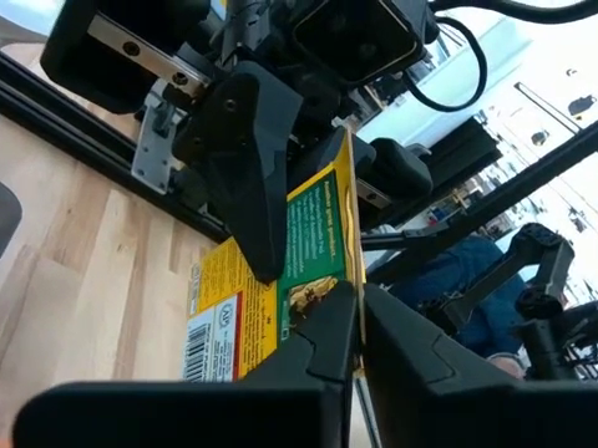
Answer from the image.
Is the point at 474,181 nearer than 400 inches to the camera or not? yes
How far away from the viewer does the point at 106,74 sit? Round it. 18 centimetres
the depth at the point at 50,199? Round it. 46 centimetres
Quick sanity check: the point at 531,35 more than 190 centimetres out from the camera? yes
